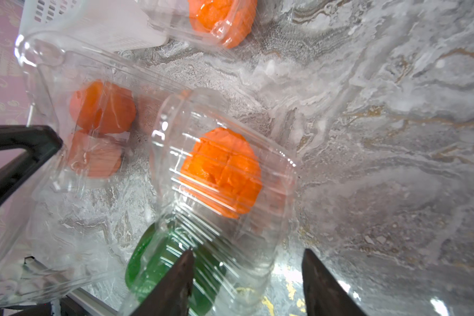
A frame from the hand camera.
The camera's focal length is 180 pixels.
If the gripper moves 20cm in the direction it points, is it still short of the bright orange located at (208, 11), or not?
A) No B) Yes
A
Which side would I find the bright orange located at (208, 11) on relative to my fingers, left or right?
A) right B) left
B
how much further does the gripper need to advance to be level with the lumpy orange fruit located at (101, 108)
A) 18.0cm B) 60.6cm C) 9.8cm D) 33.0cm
A
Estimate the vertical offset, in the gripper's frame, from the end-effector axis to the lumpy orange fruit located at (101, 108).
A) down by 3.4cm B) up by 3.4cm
B
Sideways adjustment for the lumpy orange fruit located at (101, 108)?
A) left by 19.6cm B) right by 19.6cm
A
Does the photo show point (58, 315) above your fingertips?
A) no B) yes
A
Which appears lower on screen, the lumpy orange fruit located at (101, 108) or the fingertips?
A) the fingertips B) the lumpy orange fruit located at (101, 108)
A
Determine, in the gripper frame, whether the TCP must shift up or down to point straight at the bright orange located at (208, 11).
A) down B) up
B
